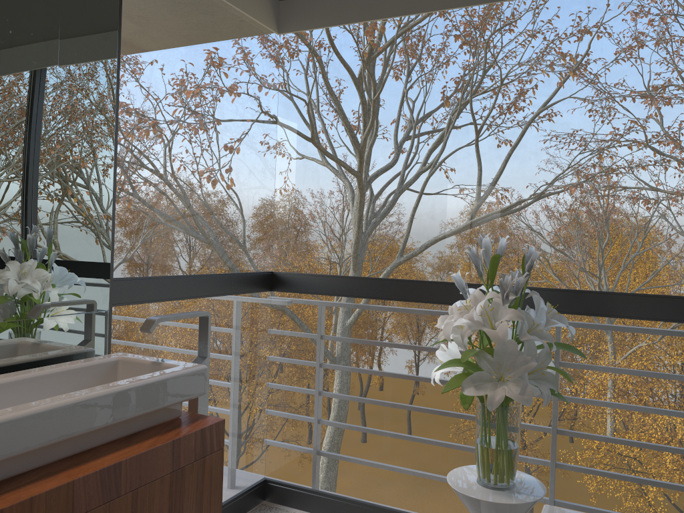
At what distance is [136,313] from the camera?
49589 millimetres

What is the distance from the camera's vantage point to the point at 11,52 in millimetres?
1550

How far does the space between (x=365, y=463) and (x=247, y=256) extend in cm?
870

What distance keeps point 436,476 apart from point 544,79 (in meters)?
4.00

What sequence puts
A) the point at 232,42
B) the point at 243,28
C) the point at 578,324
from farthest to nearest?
the point at 243,28, the point at 578,324, the point at 232,42

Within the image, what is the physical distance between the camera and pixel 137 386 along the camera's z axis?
4.83ft

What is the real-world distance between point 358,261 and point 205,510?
14.0 meters

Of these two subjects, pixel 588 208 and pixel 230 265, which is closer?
pixel 230 265

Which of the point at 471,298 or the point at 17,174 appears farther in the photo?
the point at 471,298

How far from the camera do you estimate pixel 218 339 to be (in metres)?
36.5

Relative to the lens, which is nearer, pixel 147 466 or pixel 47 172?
pixel 147 466

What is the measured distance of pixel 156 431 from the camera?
1.57m

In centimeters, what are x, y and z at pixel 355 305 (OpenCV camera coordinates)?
(16, 68, 728)

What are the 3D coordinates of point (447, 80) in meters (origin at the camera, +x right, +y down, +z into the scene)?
(0.85, -1.36, 4.74)

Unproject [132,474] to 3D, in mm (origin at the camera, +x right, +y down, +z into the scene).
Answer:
(-489, 523, 1384)

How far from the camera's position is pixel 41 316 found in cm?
166

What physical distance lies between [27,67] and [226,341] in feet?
111

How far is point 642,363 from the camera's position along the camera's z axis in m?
31.3

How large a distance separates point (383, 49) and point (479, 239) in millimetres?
13959

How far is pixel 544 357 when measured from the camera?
5.93ft

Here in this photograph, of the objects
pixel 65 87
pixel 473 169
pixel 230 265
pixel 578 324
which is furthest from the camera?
pixel 230 265

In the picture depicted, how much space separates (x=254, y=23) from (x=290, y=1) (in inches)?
221

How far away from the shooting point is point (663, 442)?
27337 mm
